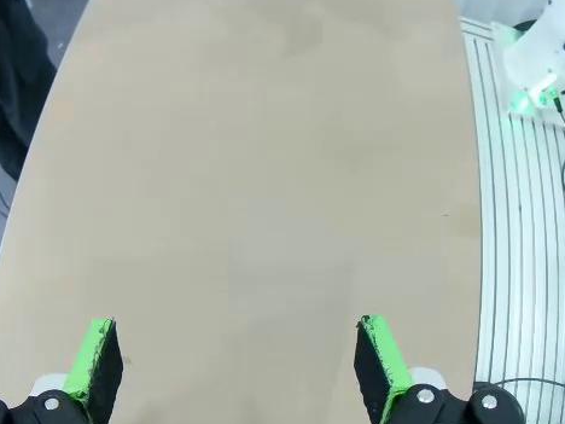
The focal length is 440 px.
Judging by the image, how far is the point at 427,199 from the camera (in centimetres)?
56.2

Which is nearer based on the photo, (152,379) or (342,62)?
(152,379)

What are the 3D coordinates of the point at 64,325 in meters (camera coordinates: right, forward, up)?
(-0.242, 0.437, -0.127)

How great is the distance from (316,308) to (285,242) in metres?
0.09

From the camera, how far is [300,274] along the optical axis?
499 millimetres

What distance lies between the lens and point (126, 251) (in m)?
0.48

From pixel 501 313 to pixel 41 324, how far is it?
0.61m

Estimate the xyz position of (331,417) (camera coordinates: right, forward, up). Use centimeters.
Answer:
(5.8, 44.6, -22.5)

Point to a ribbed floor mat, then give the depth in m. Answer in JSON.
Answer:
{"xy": [537, 231], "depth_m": 0.640}

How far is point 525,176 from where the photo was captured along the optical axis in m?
0.68

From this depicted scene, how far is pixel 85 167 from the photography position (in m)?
0.51

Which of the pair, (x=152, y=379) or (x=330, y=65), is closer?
(x=152, y=379)

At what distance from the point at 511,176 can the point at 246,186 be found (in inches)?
17.84

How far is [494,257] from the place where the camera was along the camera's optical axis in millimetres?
611

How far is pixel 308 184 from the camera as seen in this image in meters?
0.54

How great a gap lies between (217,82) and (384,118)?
23.7 cm

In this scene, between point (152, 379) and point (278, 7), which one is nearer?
point (152, 379)

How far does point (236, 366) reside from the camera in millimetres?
452
